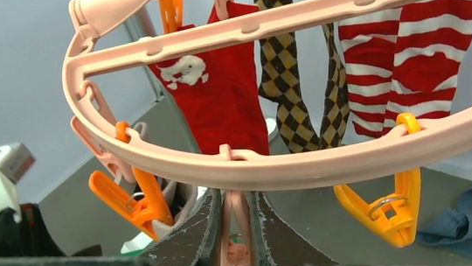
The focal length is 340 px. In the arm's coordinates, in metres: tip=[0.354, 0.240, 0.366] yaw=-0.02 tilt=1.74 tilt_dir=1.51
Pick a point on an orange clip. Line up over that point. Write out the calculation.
Orange clip: at (145, 210)
Spot straight below the gripper: (238, 193)
Error right in the picture ~ -0.059 m
Error up in the picture ~ 0.024 m (as if seen from straight overhead; perspective puts the point's pixel below the landing spot)
Picture right, in the arm's axes = (cos(yaw), sin(yaw)) = (cos(-0.02), sin(-0.02)) = (1.000, -0.020)
Picture up, in the arm's axes = (-sin(yaw), cos(yaw)) = (0.020, 1.000)
Move = error right * picture right + error up * picture up = -0.059 * (1.000, -0.020) + 0.024 * (0.020, 1.000) = (-0.059, 0.025) m
New position = tip + move = (0.354, 0.240) + (-0.059, 0.025) = (0.295, 0.265) m
Distance to move = sqrt((-0.059)**2 + 0.025**2) = 0.064 m
Lined up before moving (within 0.02 m)? 0.064 >= 0.02, so no
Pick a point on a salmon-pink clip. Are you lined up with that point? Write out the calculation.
Salmon-pink clip: at (236, 207)
Spot straight below the gripper: (238, 193)
Error right in the picture ~ 0.003 m
Error up in the picture ~ -0.022 m
Picture right, in the arm's axes = (cos(yaw), sin(yaw)) = (cos(-0.02), sin(-0.02)) = (1.000, -0.020)
Picture up, in the arm's axes = (-sin(yaw), cos(yaw)) = (0.020, 1.000)
Move = error right * picture right + error up * picture up = 0.003 * (1.000, -0.020) + (-0.022) * (0.020, 1.000) = (0.003, -0.022) m
New position = tip + move = (0.354, 0.240) + (0.003, -0.022) = (0.357, 0.218) m
Distance to move = sqrt(0.003**2 + (-0.022)**2) = 0.022 m
Lined up (within 0.02 m)? 0.022 >= 0.02, so no
